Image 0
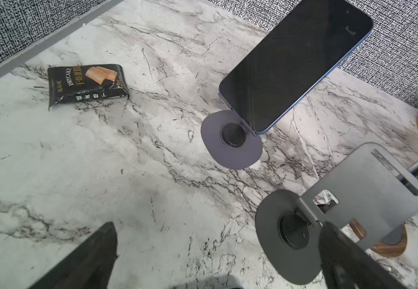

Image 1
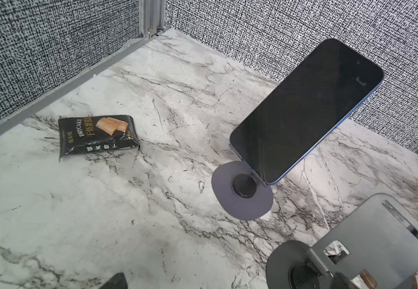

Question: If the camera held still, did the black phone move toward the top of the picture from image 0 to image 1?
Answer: no

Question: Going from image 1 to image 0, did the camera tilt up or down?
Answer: down

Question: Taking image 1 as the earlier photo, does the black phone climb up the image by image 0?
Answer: yes

